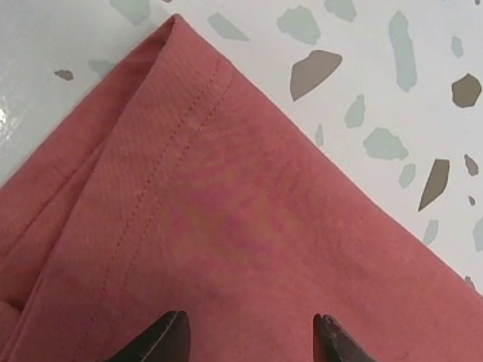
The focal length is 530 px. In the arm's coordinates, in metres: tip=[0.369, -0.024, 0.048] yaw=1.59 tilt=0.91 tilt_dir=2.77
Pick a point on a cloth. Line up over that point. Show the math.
Cloth: pixel (176, 193)
Spot straight below the gripper: (206, 306)
Offset right in the image: about -0.012 m
Offset up in the image: about 0.037 m
Image right, in the arm's axes = (cos(yaw), sin(yaw)) = (cos(1.59), sin(1.59)) = (-0.019, 1.000)
Image up, in the arm's axes = (-sin(yaw), cos(yaw)) = (-1.000, -0.019)
Move = offset right * image right + offset up * image up = -0.012 * (-0.019, 1.000) + 0.037 * (-1.000, -0.019) = (-0.037, -0.013) m
Target = tip + move = (0.369, -0.024) + (-0.037, -0.013) = (0.332, -0.037) m
Distance to move = sqrt((-0.037)^2 + (-0.013)^2) = 0.039 m
Already lined up (within 0.02 m)? 0.039 >= 0.02, so no
